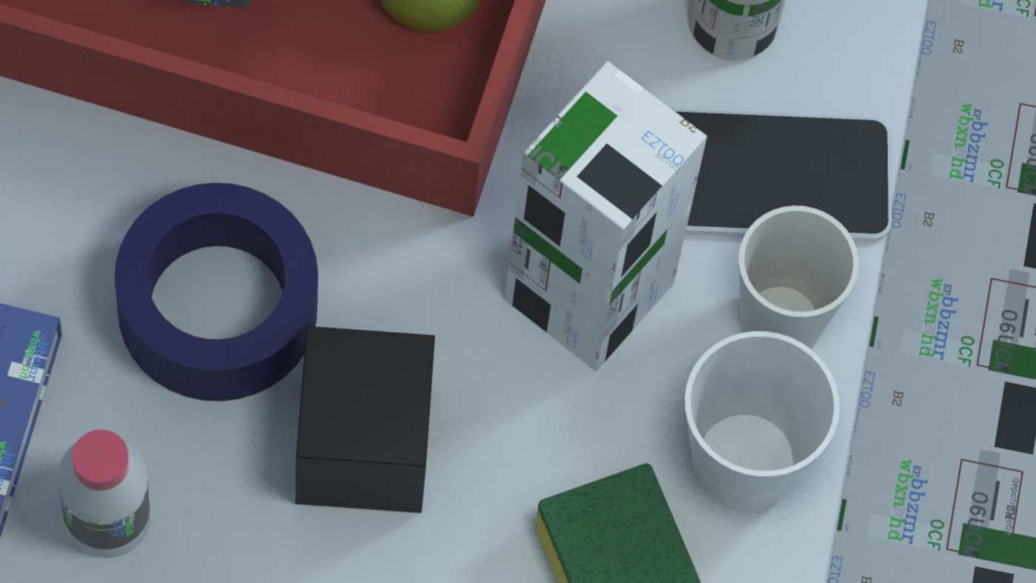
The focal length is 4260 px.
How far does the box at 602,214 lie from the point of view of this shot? Roughly 222 centimetres.
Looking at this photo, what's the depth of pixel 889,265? It's 344 centimetres away.
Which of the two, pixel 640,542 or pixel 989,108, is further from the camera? Probably pixel 989,108.
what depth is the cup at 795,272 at The camera is 241 centimetres from the cup at 795,272.
